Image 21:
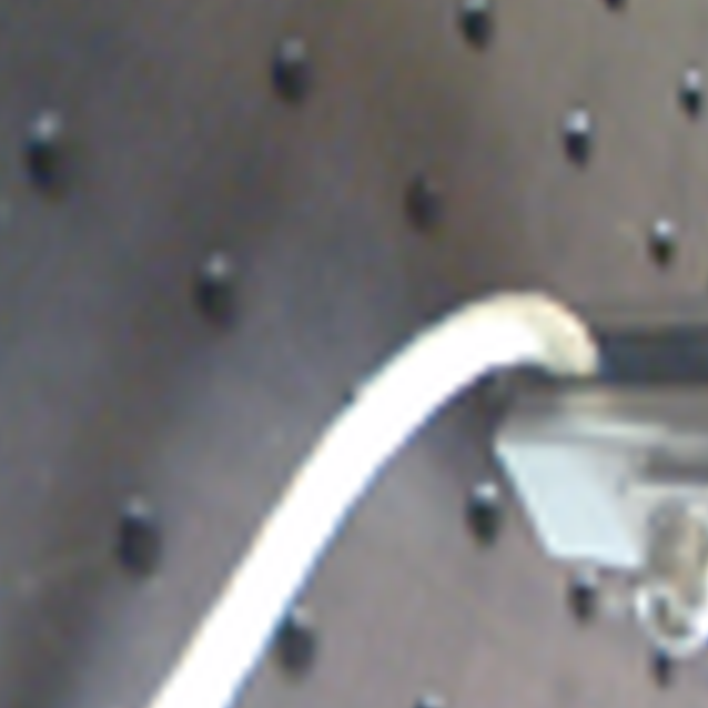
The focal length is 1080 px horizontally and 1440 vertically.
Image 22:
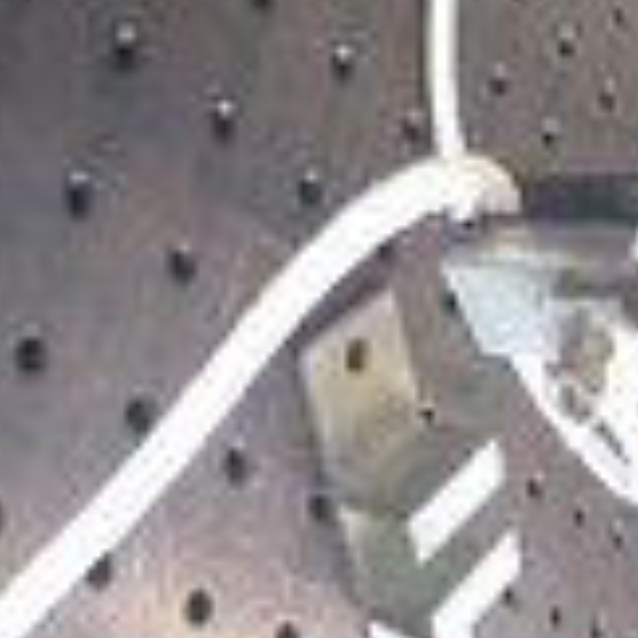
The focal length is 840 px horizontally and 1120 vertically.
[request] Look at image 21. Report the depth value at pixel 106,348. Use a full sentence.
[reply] Pixel 106,348 is at a depth of 11.9 centimetres.
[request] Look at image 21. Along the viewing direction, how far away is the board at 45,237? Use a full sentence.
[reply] The board at 45,237 is at a depth of 11.5 centimetres.
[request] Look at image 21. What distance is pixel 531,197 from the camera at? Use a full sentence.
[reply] The z-distance from the camera to pixel 531,197 is 16.1 centimetres.
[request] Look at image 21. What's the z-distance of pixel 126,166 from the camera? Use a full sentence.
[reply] The distance from the camera to pixel 126,166 comes out to 12.1 centimetres.
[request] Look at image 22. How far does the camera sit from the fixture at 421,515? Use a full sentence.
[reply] The fixture at 421,515 lies at roughly 17.1 centimetres from the camera.
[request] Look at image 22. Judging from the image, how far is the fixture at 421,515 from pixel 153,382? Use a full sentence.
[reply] The vector from the fixture at 421,515 to pixel 153,382 has a length of 5.8 centimetres.
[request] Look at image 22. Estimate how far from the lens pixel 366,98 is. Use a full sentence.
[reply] The distance between the lens and pixel 366,98 is 19.6 centimetres.
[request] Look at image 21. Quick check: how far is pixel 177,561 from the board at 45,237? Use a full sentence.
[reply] A string stretched from pixel 177,561 to the board at 45,237 would measure 3.2 centimetres.
